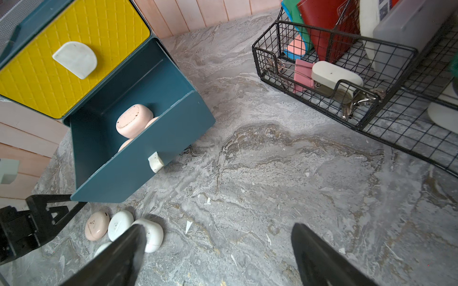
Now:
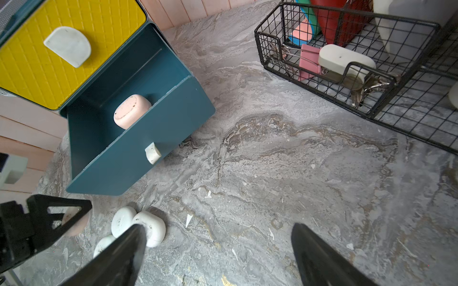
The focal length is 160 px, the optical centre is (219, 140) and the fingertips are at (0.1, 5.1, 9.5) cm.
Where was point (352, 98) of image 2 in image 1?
[342, 110]
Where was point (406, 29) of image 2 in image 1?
[389, 51]
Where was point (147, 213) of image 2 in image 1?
[146, 220]
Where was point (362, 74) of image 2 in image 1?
[350, 91]
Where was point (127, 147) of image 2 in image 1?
[131, 157]
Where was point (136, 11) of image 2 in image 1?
[141, 27]
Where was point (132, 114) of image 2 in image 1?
[134, 123]
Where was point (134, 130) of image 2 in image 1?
[139, 141]
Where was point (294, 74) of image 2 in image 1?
[289, 86]
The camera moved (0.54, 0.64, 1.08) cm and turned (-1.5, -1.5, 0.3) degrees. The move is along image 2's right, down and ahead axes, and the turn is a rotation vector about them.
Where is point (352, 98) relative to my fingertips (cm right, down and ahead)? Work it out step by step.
Same point in image 1: (342, 110)
Lens distortion: small
With the camera's turn undone = (342, 110) rotated by (1.5, 1.5, -0.3) degrees = (349, 104)
Disparity in y = 104 - 98 = 6 px, too small to triangulate
Estimated depth ≈ 21.8 cm
Right of the camera ≈ 18.2 cm
Down from the camera ≈ -5.5 cm
Offset = (right, down, depth) - fingertips = (18.2, -5.5, 21.8) - (0.1, 5.1, 9.5) = (18.1, -10.6, 12.3) cm
Between the fingers? no
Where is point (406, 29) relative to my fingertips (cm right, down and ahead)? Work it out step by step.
Same point in image 1: (389, 51)
Lens distortion: small
With the camera's turn undone = (389, 51) rotated by (1.5, 1.5, -0.3) degrees = (400, 42)
Disparity in y = 42 - 29 = 13 px
Pixels from centre = 42 - 140 = -98 px
Depth = (focal length * move down - pixels from centre * move ahead) / disparity = (160 * 0.64 - (-98) * 1.08) / 13 = (102.4 - (-105.84)) / 13 = 208.24 / 13 = 16.0 cm
Right of the camera ≈ 18.8 cm
Down from the camera ≈ -10.4 cm
Offset = (right, down, depth) - fingertips = (18.8, -10.4, 16.0) - (0.1, 5.1, 9.5) = (18.7, -15.5, 6.5) cm
Between the fingers? no
